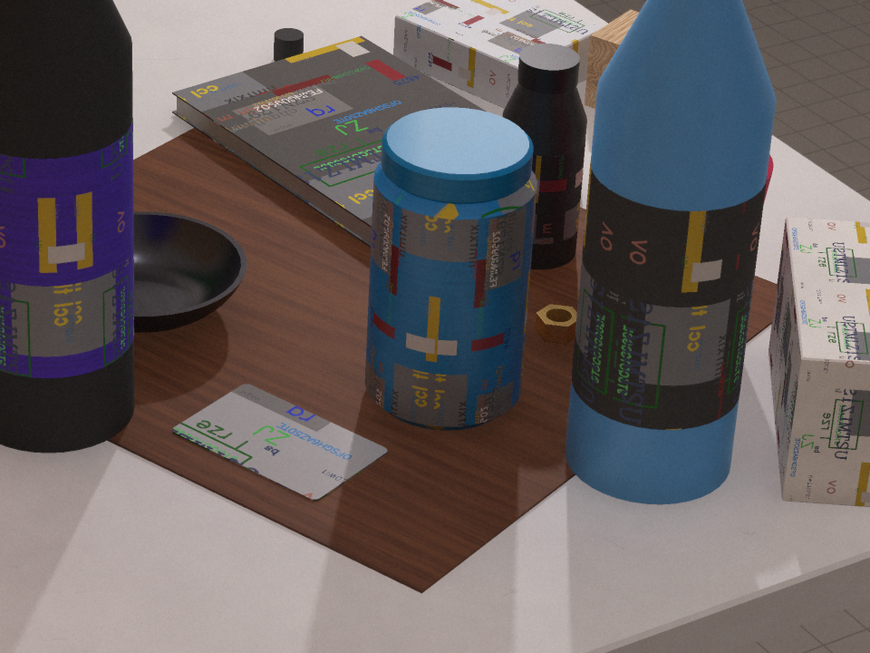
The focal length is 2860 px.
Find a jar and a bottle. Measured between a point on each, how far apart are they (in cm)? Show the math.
Jar: at (449, 268), depth ≈ 126.8 cm
Bottle: at (555, 144), depth ≈ 141.4 cm
Offset in the image plane ≈ 8.3 cm
Depth offset = 141.4 - 126.8 = 14.6 cm
Straight-line distance = sqrt(offset in the image plane^2 + depth offset^2) = sqrt(8.3^2 + 14.6^2) = 16.8 cm
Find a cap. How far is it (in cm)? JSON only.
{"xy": [287, 43], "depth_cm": 163.0}
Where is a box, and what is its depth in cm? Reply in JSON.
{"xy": [484, 42], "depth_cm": 161.1}
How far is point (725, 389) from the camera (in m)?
1.260
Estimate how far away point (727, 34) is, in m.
1.178
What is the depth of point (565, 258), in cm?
145.4
